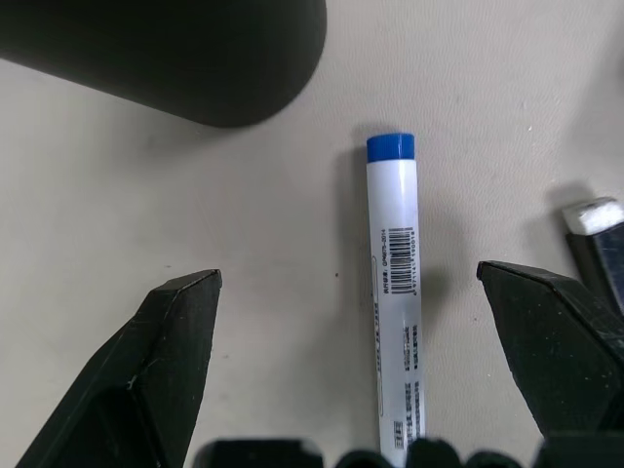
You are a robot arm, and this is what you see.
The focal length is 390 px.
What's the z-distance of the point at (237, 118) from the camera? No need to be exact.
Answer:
12 cm
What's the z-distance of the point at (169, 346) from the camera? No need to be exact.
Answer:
7 cm
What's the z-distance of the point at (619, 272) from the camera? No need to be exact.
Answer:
10 cm
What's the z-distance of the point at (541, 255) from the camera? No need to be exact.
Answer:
11 cm
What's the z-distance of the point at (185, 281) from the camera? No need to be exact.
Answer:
9 cm
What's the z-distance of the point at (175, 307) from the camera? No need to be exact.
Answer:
8 cm
